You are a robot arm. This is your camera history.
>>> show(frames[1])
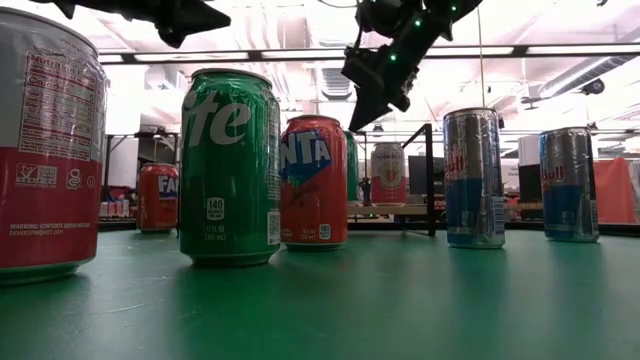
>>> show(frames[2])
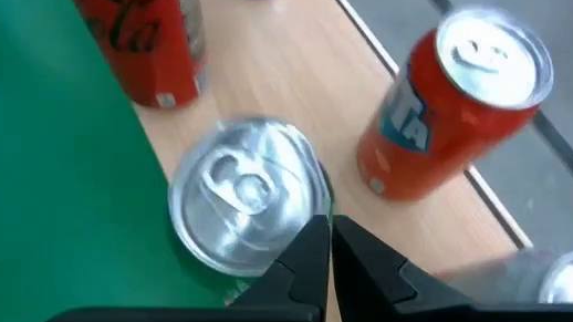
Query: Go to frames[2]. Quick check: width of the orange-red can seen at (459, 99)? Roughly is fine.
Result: 2 inches
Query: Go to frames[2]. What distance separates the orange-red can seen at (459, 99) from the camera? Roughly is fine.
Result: 6 inches
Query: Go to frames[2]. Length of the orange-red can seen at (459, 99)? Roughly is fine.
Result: 5 inches
